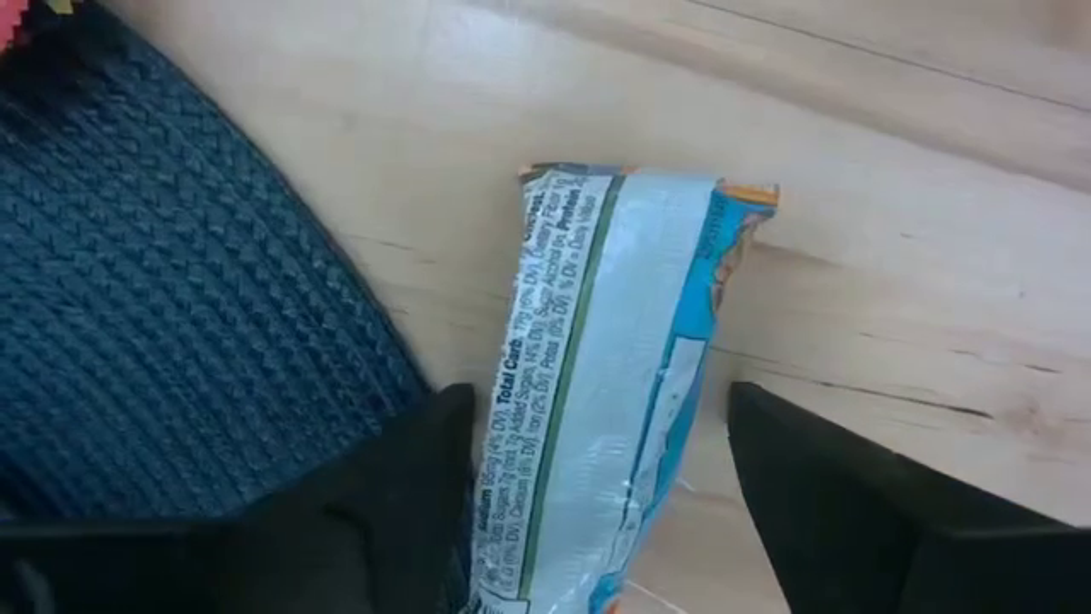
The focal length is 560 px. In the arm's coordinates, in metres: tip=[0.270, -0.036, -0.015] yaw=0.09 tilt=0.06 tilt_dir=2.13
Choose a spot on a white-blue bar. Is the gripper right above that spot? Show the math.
White-blue bar: at (607, 376)
Where the gripper would land: (600, 405)
Error right in the image ≈ -0.001 m
Error up in the image ≈ 0.015 m
Image right, in the arm's axes = (cos(yaw), sin(yaw)) = (cos(0.09), sin(0.09)) = (0.996, 0.090)
Image up, in the arm's axes = (-sin(yaw), cos(yaw)) = (-0.090, 0.996)
Move = error right · image right + error up · image up = -0.001 · (0.996, 0.090) + 0.015 · (-0.090, 0.996) = (-0.002, 0.015) m
New position = tip + move = (0.270, -0.036) + (-0.002, 0.015) = (0.268, -0.021) m
Length of the move = √((-0.002)² + 0.015²) = 0.015 m
Lined up (within 0.02 m)? 0.015 < 0.02, so yes
